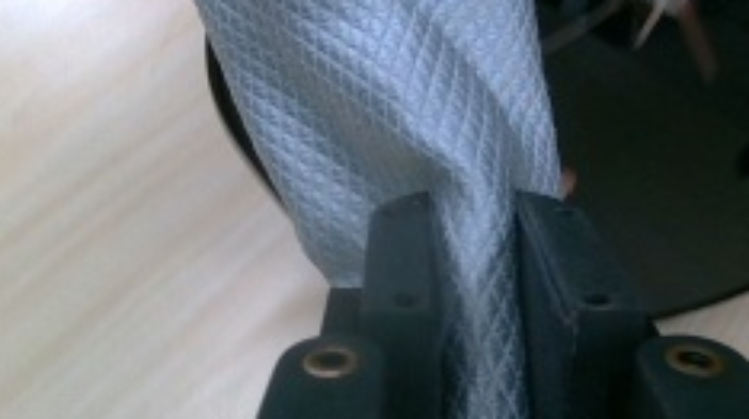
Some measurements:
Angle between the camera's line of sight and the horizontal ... 63 deg
